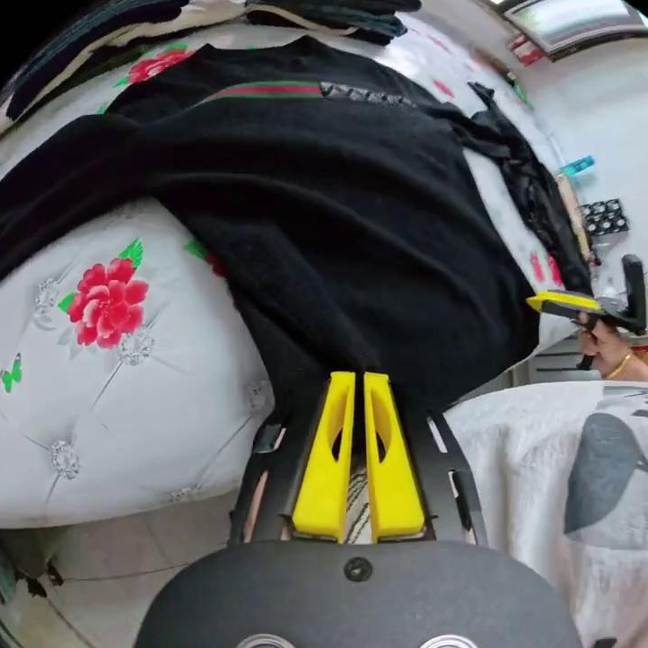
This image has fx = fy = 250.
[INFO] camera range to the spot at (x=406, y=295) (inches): 10.2
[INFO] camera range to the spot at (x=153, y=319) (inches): 7.2
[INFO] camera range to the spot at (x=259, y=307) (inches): 8.1
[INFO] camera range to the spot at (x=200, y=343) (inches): 7.6
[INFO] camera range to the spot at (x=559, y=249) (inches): 20.3
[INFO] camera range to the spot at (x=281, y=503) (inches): 2.3
